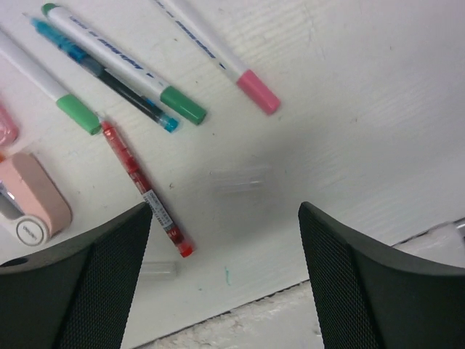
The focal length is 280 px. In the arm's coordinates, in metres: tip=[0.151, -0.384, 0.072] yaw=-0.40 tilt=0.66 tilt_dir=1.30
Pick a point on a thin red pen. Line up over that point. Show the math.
Thin red pen: pixel (128, 161)
Going straight down, the gripper lands at: (232, 194)
Error right in the picture: about -0.074 m
Error up in the picture: about 0.024 m
Picture right, in the arm's axes = (cos(yaw), sin(yaw)) = (cos(-0.40), sin(-0.40)) = (0.921, -0.389)
Picture up, in the arm's axes = (-sin(yaw), cos(yaw)) = (0.389, 0.921)
Move = error right * picture right + error up * picture up = -0.074 * (0.921, -0.389) + 0.024 * (0.389, 0.921) = (-0.059, 0.051) m
Goal = tip + move = (0.151, -0.384) + (-0.059, 0.051) = (0.092, -0.333) m
Length of the move = sqrt((-0.059)^2 + 0.051^2) = 0.078 m
Already lined up (within 0.02 m)? 0.078 >= 0.02, so no
